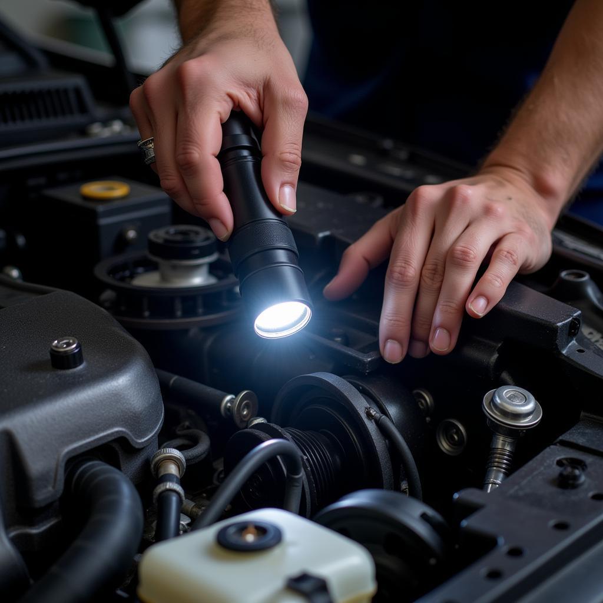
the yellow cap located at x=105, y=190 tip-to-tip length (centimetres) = 3.3
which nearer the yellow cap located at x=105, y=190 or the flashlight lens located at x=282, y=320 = flashlight lens
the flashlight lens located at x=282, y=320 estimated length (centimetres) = 3.1
